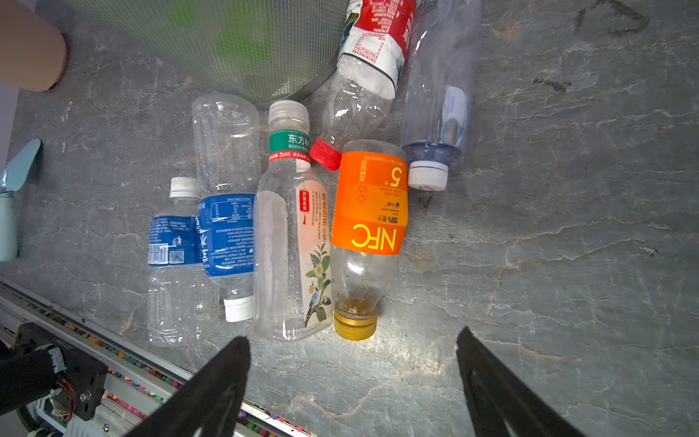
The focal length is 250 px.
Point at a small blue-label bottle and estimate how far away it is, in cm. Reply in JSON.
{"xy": [172, 242], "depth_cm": 24.5}
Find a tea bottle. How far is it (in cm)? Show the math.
Location: (291, 234)
Edges: (287, 101), (294, 341)
Apparent size = √((294 − 287)² + (341 − 101)²) = 240 px
Actual size ≈ 20.6 cm
Distance from the camera = focal length × actual size ÷ apparent size = 250 × 20.6 ÷ 240 = 21.5 cm
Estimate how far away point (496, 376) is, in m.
0.069
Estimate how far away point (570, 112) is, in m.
0.208
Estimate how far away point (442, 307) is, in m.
0.228
